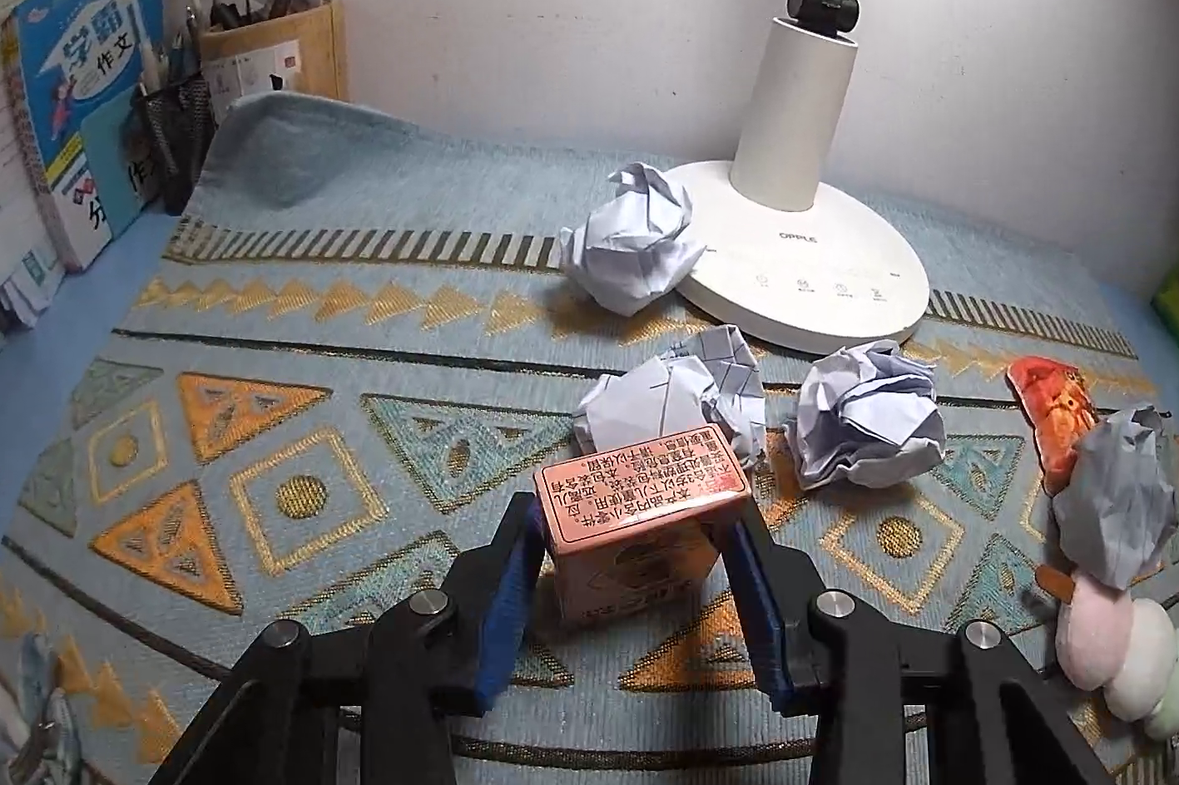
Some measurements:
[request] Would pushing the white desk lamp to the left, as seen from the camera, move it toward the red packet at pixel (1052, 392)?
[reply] no
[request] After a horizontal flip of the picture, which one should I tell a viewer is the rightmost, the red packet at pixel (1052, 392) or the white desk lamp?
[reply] the white desk lamp
